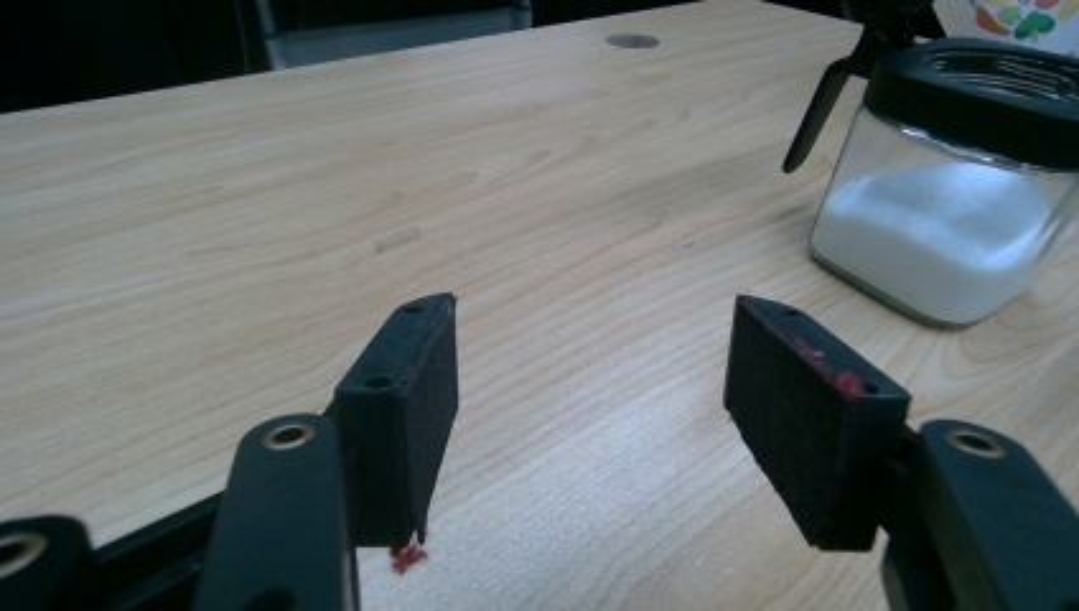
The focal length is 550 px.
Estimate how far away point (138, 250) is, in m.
0.24
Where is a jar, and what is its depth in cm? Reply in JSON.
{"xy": [950, 204], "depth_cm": 19.0}
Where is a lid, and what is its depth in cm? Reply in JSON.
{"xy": [983, 92], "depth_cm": 17.0}
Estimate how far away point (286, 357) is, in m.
0.19
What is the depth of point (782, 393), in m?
0.08
